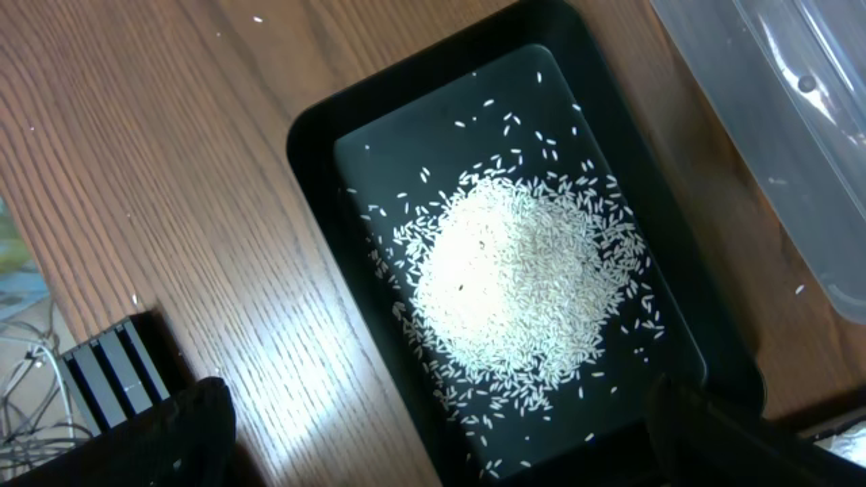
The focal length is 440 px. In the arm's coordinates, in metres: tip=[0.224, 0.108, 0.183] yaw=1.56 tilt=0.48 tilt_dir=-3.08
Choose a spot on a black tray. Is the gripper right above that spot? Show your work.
Black tray: pixel (361, 150)
Where the gripper would land: (445, 302)
Error right in the picture ≈ -0.056 m
Error up in the picture ≈ 0.097 m
Picture right, in the arm's axes = (cos(yaw), sin(yaw)) = (cos(1.56), sin(1.56)) = (0.011, 1.000)
Picture up, in the arm's axes = (-sin(yaw), cos(yaw)) = (-1.000, 0.011)
Move = error right × picture right + error up × picture up = -0.056 × (0.011, 1.000) + 0.097 × (-1.000, 0.011) = (-0.098, -0.055) m
Goal = tip + move = (0.224, 0.108) + (-0.098, -0.055) = (0.126, 0.053) m
Length of the move = √((-0.098)² + (-0.055)²) = 0.112 m
Lined up (within 0.02 m)? 0.112 ≥ 0.02, so no
